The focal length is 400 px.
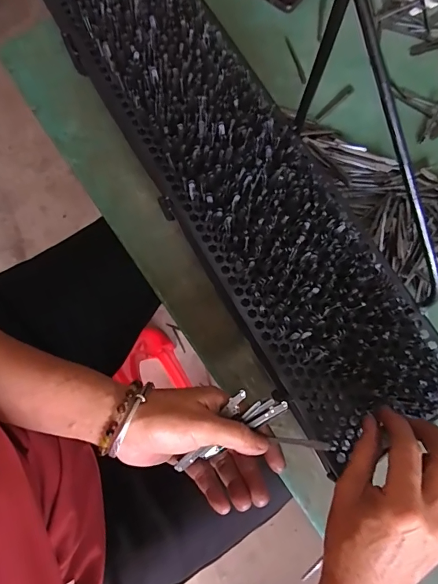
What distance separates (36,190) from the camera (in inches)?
45.82

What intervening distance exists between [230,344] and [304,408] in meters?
0.10

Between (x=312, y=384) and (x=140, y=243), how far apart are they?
233 mm

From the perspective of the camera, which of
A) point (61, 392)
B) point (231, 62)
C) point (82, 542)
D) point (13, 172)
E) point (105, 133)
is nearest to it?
point (61, 392)

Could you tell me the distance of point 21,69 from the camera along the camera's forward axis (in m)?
0.49

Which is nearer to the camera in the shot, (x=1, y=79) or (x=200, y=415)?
(x=200, y=415)

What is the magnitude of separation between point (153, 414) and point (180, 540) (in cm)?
21.3

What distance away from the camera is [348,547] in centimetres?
26.5

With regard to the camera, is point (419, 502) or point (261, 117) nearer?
point (419, 502)

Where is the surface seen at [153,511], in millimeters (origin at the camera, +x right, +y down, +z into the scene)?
(-68, 226, 418)

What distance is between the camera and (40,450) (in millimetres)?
339

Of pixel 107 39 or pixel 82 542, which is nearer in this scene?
pixel 82 542

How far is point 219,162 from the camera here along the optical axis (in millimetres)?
371

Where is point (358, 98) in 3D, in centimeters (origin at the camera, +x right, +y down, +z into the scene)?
(16.8, -23.3, 48.0)

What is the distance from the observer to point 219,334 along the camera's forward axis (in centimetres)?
41.1

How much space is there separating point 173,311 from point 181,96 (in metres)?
0.21

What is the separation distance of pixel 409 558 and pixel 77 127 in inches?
20.07

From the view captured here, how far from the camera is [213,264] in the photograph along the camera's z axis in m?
0.37

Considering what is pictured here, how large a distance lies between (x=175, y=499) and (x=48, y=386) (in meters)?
0.22

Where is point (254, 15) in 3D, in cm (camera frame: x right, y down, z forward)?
(4.5, -35.1, 50.5)

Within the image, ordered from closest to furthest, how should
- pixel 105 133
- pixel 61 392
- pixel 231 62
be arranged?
pixel 61 392 → pixel 231 62 → pixel 105 133

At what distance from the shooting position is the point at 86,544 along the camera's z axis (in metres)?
0.35

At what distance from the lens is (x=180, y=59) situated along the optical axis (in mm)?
391
